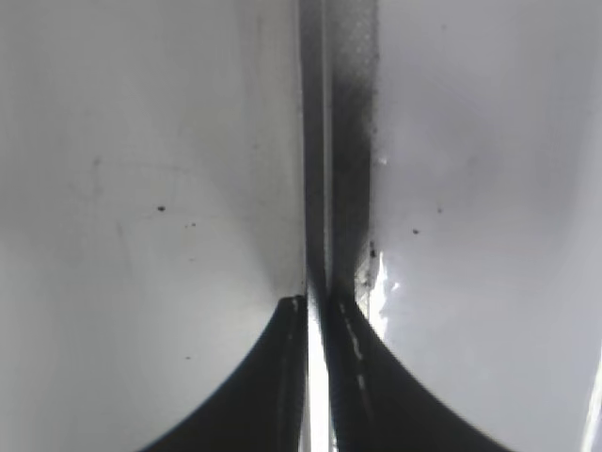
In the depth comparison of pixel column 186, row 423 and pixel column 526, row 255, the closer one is pixel column 186, row 423.
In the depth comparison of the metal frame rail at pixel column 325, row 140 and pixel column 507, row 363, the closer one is the metal frame rail at pixel column 325, row 140.
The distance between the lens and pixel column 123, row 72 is 10.9 centimeters.
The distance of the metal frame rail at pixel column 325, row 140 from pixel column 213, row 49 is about 3.3 centimeters.
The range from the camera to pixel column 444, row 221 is 12.0 centimeters.
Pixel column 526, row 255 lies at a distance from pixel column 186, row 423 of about 9.7 centimeters.
